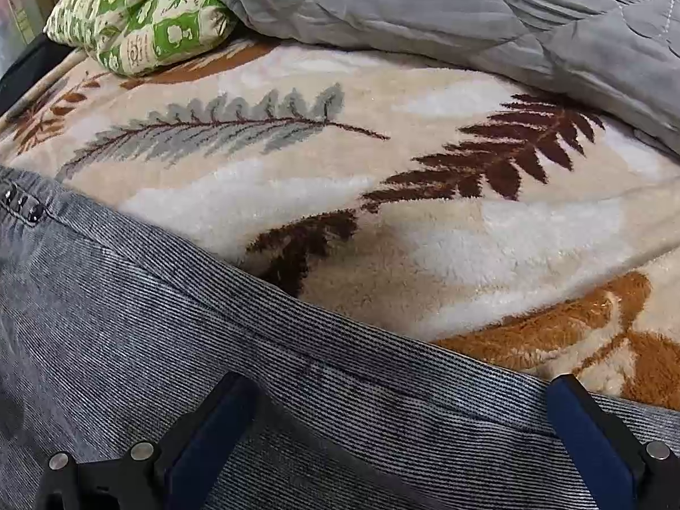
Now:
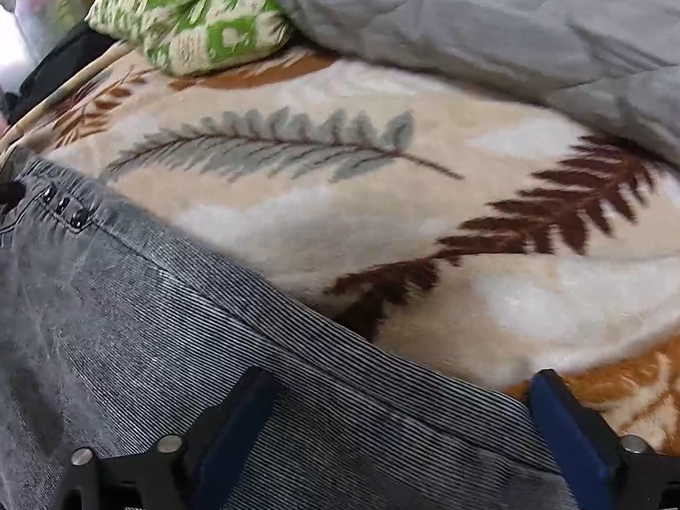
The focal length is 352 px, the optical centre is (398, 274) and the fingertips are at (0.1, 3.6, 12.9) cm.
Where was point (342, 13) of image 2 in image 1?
[274, 0]
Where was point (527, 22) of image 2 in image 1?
out of view
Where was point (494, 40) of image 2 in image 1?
[419, 9]
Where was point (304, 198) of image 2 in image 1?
[236, 170]
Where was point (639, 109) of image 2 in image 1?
[567, 60]
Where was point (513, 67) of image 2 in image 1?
[438, 32]
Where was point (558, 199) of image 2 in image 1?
[488, 151]
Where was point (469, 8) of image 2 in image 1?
out of view
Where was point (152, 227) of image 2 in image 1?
[97, 210]
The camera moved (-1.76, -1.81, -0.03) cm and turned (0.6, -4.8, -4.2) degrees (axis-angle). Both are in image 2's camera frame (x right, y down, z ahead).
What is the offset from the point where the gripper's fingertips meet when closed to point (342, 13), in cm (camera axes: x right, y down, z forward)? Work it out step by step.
Same point in image 1: (274, 0)
Lens distortion: too large to triangulate
Depth ≈ 17.5 cm
Right of the camera ≈ -3.5 cm
Down from the camera ≈ -16.4 cm
Offset = (right, down, depth) - fingertips = (-3.5, -16.4, 17.5) - (0.1, 3.6, 12.9) = (-3.6, -20.0, 4.6) cm
Between the fingers? no
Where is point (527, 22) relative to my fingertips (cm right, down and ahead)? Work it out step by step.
Same point in image 1: out of view, so can't triangulate
Depth ≈ 14.0 cm
Right of the camera ≈ 6.8 cm
Down from the camera ≈ -13.1 cm
Offset = (right, down, depth) - fingertips = (6.8, -13.1, 14.0) - (0.1, 3.6, 12.9) = (6.7, -16.7, 1.1) cm
Between the fingers? no
